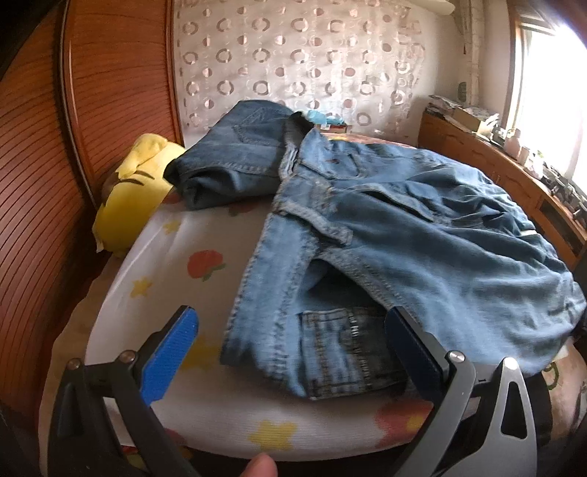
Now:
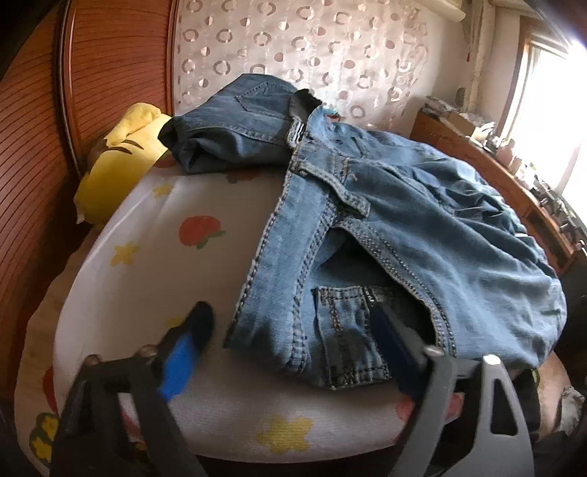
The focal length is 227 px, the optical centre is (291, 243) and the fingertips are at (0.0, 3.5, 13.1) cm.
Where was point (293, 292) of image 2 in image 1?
[274, 320]
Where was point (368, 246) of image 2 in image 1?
[349, 272]
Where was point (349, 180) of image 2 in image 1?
[330, 211]
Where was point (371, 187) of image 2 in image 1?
[352, 215]
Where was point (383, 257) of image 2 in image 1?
[365, 281]
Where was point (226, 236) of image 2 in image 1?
[226, 268]
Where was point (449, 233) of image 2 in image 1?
[438, 248]
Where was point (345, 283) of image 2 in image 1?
[331, 305]
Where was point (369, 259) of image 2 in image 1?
[353, 283]
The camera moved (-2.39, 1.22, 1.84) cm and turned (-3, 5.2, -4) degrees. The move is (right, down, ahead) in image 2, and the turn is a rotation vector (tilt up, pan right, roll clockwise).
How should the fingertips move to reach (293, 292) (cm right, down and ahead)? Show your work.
Same point in image 1: (274, 320)
Lens distortion: small
Corrected for the turn = (274, 320) rotated by (3, -5.2, 4) degrees = (249, 306)
Shift in x = 249 - 293 = -44 px
Pixels from centre = 249 - 291 = -42 px
Depth = (focal length * move right - pixels from centre * move ahead) / shift = (227 * (-2.39) - (-42) * 1.84) / (-44) = (-542.53 - (-77.28)) / (-44) = -465.25 / (-44) = 10.6 cm
Right of the camera = (x - centre x) * depth / focal length = (293 - 291) * 10.6 / 227 = 0.1 cm
Down from the camera = (y - centre y) * depth / focal length = (292 - 243) * 10.6 / 227 = 2.3 cm
From the fingertips = (right, down, depth) - fingertips = (0.1, 2.3, 10.6) - (0.0, 3.5, 13.1) = (0.1, -1.2, -2.5) cm
Is that point where the fingertips would close? maybe
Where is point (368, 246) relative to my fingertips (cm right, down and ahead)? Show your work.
Same point in image 1: (349, 272)
Lens distortion: small
Corrected for the turn = (349, 272) rotated by (3, -5.2, 4) degrees = (326, 263)
Shift in x = 326 - 368 = -42 px
Pixels from centre = 326 - 291 = 35 px
Depth = (focal length * move right - pixels from centre * move ahead) / shift = (227 * (-2.39) - 35 * 1.84) / (-42) = (-542.53 - 64.4) / (-42) = -606.93 / (-42) = 14.5 cm
Right of the camera ≈ 5.1 cm
Down from the camera ≈ 0.2 cm
From the fingertips = (right, down, depth) - fingertips = (5.1, 0.2, 14.5) - (0.0, 3.5, 13.1) = (5.1, -3.3, 1.4) cm
Is that point where the fingertips would close? no
